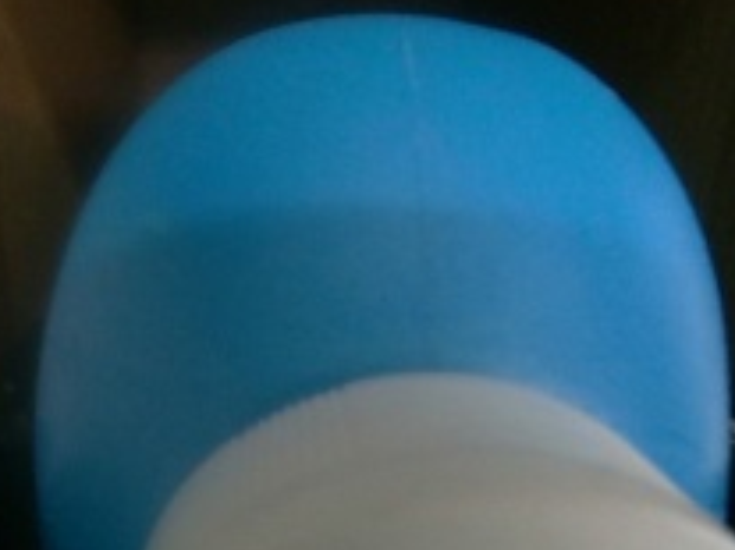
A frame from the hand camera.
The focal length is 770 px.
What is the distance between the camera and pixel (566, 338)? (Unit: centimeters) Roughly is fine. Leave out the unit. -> 8
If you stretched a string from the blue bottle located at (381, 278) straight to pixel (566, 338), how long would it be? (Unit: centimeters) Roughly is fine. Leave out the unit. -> 2
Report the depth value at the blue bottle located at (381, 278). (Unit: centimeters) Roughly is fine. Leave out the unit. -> 8
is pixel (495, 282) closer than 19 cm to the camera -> yes
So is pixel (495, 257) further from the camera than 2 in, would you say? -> yes
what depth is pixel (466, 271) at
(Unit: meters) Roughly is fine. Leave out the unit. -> 0.08
